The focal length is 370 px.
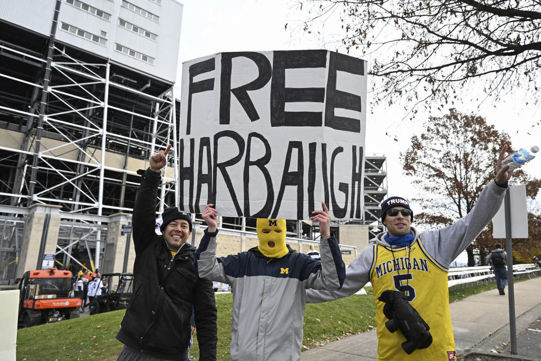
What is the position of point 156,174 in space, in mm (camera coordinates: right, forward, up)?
(-1029, 3342, 58)

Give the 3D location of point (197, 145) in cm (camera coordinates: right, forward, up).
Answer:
(-71, 359, 34)

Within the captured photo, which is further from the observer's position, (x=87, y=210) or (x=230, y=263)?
(x=87, y=210)

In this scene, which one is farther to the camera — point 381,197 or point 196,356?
point 381,197

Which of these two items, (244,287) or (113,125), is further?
(113,125)

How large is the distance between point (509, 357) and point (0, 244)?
81.8 ft

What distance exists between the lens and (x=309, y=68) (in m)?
3.55

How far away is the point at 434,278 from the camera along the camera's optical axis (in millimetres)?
3010

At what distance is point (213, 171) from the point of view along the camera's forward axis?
3508mm

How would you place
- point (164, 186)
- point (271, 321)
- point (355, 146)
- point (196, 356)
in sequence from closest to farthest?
point (271, 321), point (355, 146), point (196, 356), point (164, 186)

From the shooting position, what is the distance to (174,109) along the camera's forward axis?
34.1 meters

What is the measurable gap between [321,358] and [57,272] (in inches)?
475

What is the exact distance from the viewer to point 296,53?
141 inches

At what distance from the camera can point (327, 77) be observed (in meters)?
3.55

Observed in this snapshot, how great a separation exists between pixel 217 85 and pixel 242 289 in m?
1.99

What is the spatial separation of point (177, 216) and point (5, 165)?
33127mm

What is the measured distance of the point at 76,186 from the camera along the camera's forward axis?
27.4 metres

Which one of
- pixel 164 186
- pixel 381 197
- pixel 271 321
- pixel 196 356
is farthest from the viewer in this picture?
pixel 381 197

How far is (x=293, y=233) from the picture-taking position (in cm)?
5072

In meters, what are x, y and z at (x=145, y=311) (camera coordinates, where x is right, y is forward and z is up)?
(-1.01, 2.97, -1.05)

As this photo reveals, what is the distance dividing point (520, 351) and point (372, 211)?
65.4m

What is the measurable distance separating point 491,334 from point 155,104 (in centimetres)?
3411

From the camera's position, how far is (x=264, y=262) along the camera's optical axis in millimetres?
3143
